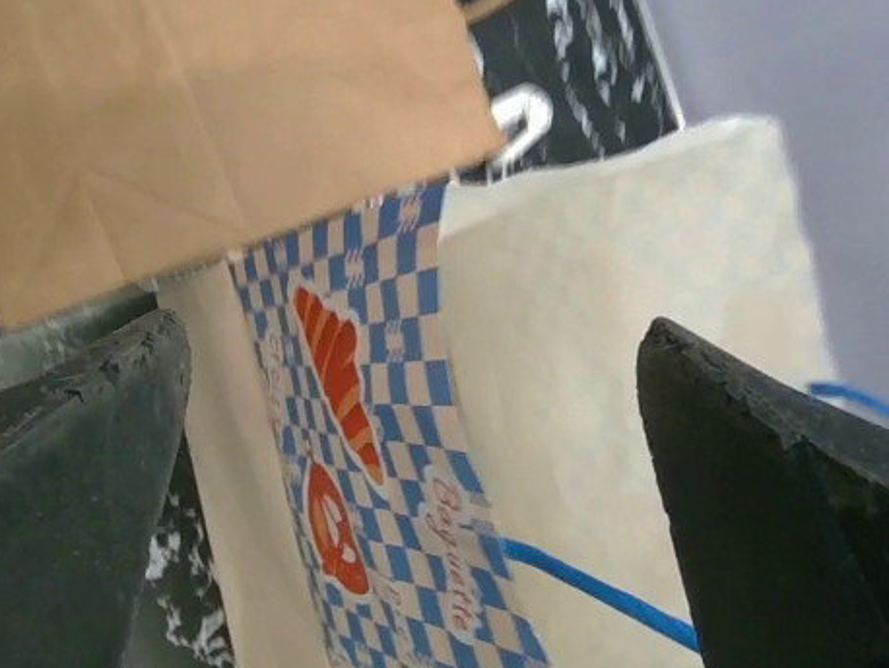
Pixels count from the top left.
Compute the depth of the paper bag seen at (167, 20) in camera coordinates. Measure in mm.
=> 436 mm
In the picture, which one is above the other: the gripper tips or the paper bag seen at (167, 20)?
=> The paper bag seen at (167, 20)
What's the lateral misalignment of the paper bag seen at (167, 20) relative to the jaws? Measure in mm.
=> Left by 131 mm
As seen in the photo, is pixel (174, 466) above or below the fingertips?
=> Below
